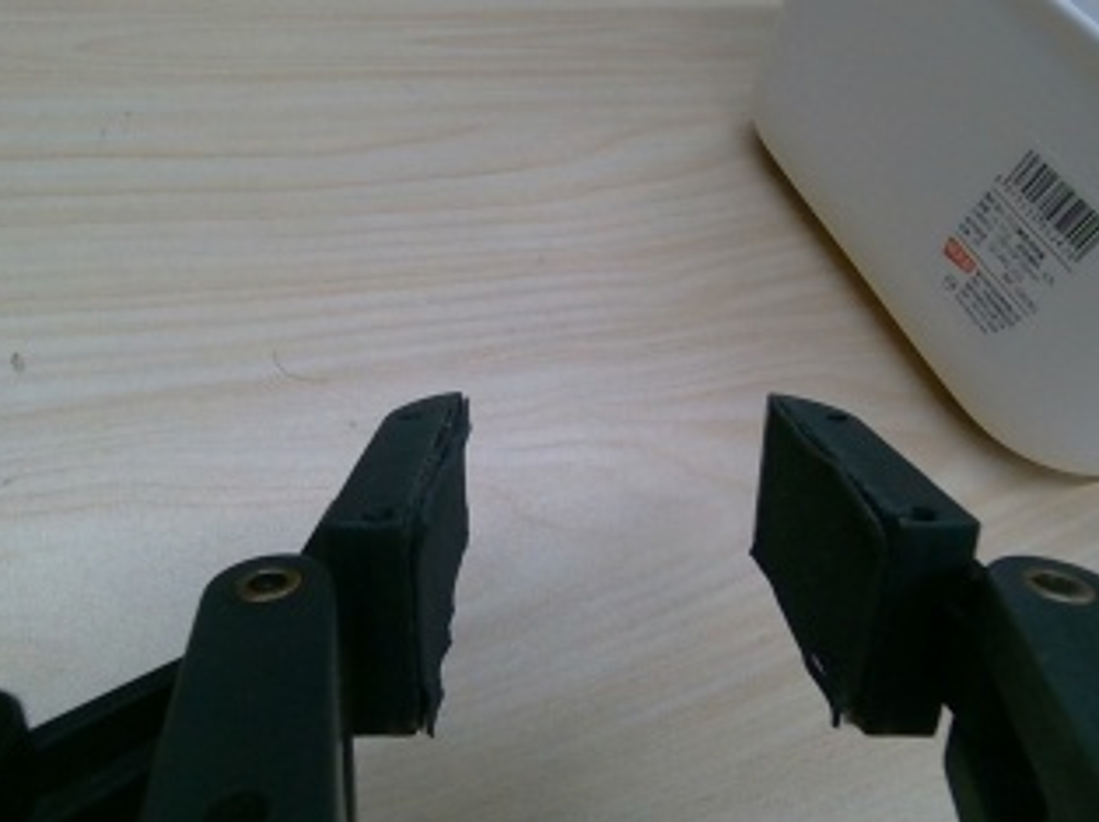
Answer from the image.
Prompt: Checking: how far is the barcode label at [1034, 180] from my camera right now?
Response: 15.5 cm

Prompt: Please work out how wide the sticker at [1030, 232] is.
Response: 3.4 cm

